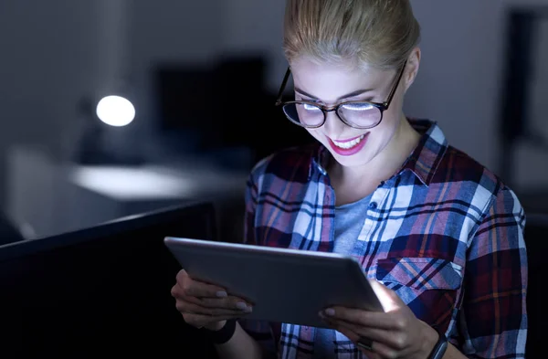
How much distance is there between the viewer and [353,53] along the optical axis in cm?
121

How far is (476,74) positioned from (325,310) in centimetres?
148

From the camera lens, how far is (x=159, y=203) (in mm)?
2576

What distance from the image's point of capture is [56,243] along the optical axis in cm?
116

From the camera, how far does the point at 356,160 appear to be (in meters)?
1.31

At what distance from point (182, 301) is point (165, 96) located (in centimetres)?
158

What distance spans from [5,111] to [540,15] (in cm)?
189

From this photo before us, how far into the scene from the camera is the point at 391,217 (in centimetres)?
134

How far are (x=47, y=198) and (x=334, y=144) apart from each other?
1.53 meters

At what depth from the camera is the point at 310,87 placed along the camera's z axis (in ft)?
4.09

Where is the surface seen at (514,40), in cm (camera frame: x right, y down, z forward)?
(79, -46, 230)

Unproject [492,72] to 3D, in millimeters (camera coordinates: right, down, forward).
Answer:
(729, -356, 2328)

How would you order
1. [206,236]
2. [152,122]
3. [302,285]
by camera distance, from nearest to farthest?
1. [302,285]
2. [206,236]
3. [152,122]

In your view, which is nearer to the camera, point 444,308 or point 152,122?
point 444,308

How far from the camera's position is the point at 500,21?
7.63ft

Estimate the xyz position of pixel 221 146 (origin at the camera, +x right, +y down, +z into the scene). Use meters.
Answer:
(-0.19, -0.12, 2.55)

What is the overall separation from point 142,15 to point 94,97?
14.3 inches

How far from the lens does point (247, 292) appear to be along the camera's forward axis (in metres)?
1.12

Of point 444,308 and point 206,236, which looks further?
point 206,236

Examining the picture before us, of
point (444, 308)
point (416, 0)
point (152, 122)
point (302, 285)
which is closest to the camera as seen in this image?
point (302, 285)

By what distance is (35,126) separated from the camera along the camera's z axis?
103 inches

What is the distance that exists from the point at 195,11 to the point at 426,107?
94cm

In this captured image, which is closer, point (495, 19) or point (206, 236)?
point (206, 236)
